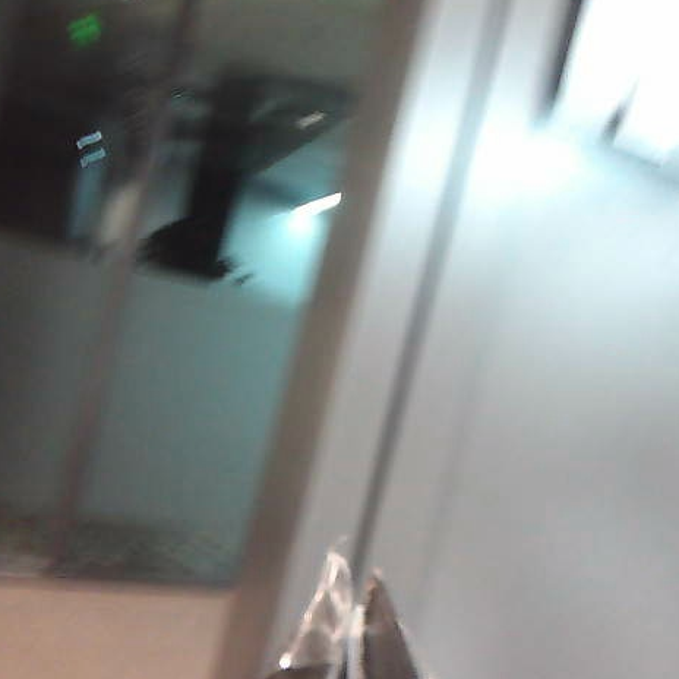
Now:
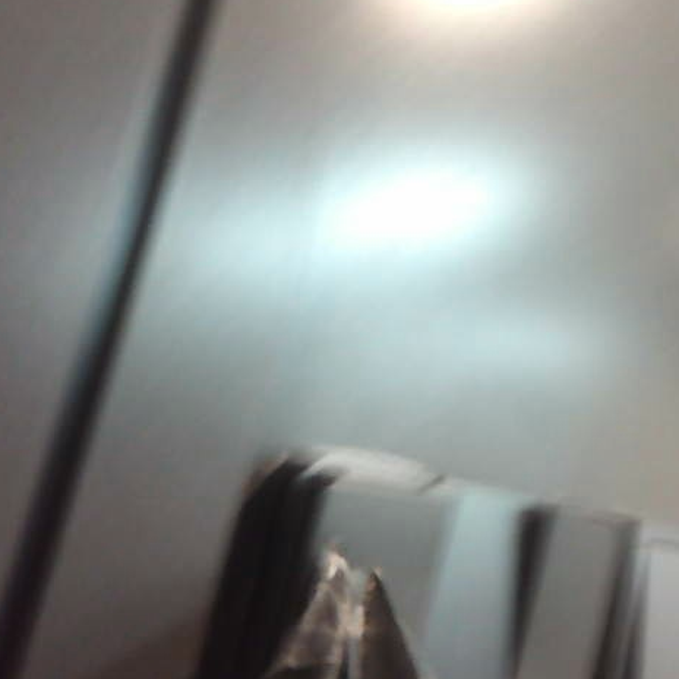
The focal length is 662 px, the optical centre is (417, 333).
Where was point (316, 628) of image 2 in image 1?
on the gripper
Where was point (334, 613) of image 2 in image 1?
on the gripper
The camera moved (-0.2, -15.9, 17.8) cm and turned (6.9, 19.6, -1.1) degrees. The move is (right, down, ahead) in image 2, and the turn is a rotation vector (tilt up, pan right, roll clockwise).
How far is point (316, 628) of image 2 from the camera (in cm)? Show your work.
Same point in image 1: it moves with the camera, so can't triangulate
Estimated depth ≈ 8.2 cm
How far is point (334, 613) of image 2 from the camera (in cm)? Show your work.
Same point in image 1: it moves with the camera, so can't triangulate
Estimated depth ≈ 8.5 cm
